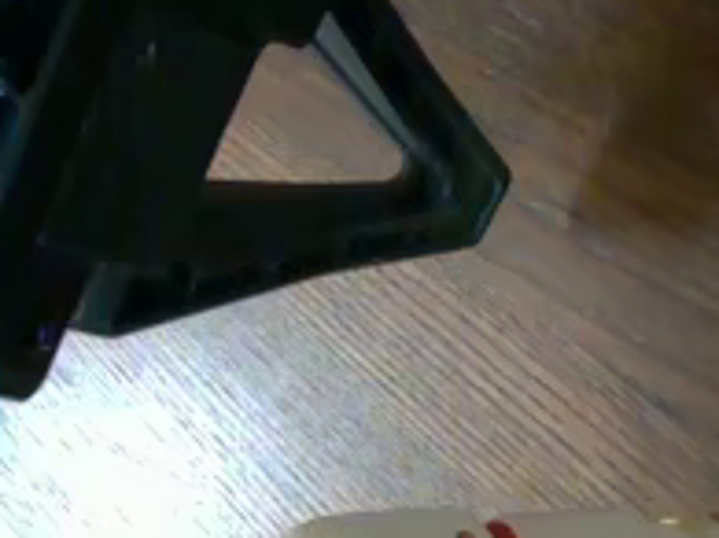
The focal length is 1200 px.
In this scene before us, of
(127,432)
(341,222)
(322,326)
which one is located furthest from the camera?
(127,432)

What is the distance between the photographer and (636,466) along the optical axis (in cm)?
20.6

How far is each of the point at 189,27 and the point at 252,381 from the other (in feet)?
0.475

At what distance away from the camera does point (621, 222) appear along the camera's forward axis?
21.3cm

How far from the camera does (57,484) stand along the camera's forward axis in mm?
286

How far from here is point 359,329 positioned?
0.241 meters

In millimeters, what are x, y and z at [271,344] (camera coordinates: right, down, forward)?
(-19, 16, 253)

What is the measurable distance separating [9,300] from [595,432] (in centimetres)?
12.1

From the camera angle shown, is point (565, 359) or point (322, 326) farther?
point (322, 326)

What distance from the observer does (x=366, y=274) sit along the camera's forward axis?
0.241m

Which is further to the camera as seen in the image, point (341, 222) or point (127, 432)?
point (127, 432)

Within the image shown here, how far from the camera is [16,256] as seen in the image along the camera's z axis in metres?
0.118

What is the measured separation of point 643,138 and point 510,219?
1.08 inches

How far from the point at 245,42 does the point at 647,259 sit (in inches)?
4.21

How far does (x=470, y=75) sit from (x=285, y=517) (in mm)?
96

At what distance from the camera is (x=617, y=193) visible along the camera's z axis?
214 millimetres

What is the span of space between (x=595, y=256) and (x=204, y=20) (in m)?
0.113

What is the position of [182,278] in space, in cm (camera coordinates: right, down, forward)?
(-2.5, 0.1, 16.6)

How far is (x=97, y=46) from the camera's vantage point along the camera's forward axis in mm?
113

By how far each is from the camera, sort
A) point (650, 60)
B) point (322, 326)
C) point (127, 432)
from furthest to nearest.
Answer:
point (127, 432) > point (322, 326) > point (650, 60)

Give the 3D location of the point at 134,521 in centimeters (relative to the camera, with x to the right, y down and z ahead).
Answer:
(-5.2, 5.8, 27.0)

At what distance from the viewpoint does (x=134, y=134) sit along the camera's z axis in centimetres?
12.0
